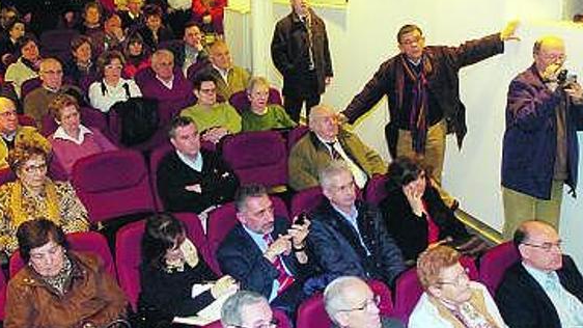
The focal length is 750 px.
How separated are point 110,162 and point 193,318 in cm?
155

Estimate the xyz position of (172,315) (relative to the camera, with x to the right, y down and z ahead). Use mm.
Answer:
(-528, 670, 3368)

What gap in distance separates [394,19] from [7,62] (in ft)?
12.9

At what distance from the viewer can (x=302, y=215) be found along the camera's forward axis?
391 centimetres

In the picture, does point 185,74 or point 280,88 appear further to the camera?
point 280,88

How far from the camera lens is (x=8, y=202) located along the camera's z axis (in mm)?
3932

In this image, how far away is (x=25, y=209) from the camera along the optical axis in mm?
3942

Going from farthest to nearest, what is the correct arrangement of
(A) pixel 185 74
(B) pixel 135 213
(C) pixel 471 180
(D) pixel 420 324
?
(A) pixel 185 74
(C) pixel 471 180
(B) pixel 135 213
(D) pixel 420 324

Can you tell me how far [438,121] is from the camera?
5.13 meters

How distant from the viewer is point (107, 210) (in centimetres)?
457

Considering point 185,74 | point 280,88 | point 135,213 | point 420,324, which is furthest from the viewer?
point 280,88

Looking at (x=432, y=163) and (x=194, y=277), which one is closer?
(x=194, y=277)

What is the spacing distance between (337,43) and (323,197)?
4.12m

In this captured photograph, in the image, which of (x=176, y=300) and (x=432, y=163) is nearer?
(x=176, y=300)

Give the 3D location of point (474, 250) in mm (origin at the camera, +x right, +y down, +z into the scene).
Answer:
(990, 467, 4080)

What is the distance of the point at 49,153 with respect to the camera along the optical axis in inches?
173

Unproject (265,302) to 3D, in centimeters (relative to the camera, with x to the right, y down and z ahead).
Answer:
(-9, 48, 261)

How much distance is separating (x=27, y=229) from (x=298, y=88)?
4.11 m

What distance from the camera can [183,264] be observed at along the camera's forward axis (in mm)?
3474

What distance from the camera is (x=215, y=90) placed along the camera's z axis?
17.9ft

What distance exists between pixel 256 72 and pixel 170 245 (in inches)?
182

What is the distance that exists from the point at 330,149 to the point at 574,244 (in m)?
1.61

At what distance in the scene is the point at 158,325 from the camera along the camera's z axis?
3.31 m
